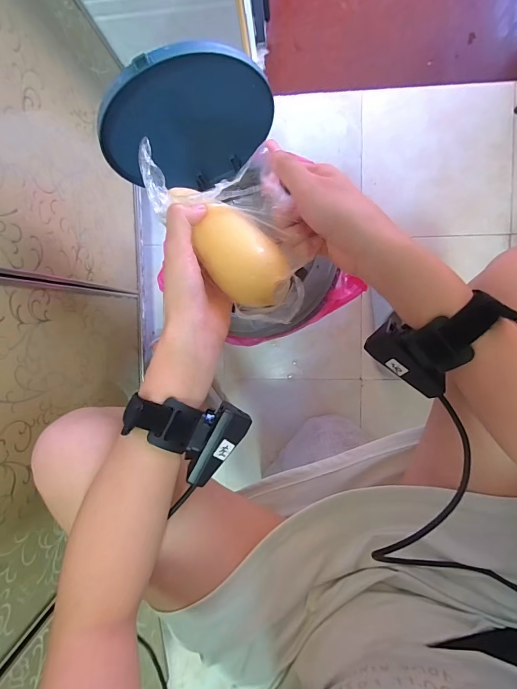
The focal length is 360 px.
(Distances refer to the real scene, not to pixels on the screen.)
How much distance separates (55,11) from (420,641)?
797 millimetres

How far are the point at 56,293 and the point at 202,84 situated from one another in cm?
28.7

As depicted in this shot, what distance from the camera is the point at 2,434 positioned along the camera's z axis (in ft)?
1.180

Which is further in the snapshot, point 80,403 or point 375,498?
point 80,403

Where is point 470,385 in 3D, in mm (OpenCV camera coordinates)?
(155, 30, 262)

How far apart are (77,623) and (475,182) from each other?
2.952 feet

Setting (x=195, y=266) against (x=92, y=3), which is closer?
(x=195, y=266)

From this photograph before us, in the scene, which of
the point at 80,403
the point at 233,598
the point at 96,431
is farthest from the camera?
the point at 80,403

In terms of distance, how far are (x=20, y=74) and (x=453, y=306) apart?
49.3cm

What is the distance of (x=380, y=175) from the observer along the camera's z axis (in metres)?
0.753

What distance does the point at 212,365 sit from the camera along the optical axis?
287 millimetres

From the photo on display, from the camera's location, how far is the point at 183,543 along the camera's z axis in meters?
0.322

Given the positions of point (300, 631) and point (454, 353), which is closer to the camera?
point (454, 353)

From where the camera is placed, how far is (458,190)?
2.401 feet

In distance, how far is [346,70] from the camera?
74.1 cm

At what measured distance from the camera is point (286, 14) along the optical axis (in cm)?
74.2

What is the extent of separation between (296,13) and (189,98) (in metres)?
0.600

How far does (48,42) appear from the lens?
1.429 feet

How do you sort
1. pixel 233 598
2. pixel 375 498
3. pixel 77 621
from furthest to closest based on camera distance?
pixel 375 498 → pixel 233 598 → pixel 77 621

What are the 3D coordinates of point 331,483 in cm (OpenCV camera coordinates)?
(9.8, 18.7, 48.1)

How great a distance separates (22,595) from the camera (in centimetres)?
38.5

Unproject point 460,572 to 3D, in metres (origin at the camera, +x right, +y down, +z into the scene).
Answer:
(0.197, 0.222, 0.350)

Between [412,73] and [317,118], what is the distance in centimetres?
20.7
